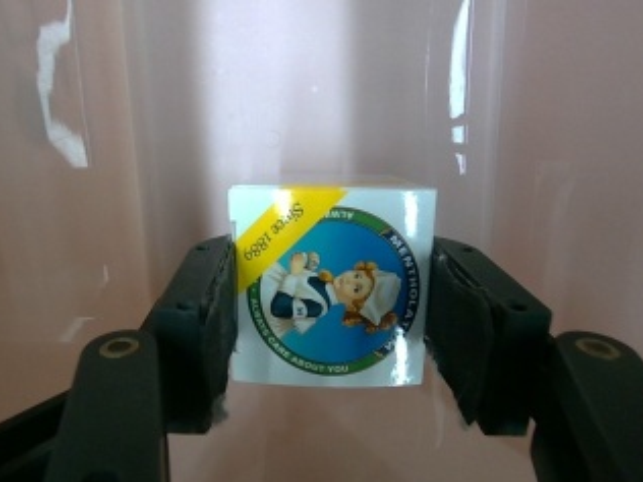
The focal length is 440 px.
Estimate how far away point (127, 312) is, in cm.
19.5
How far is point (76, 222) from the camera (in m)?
0.19
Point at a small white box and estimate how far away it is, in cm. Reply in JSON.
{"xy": [334, 241], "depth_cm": 8.3}
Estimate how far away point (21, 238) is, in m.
0.19
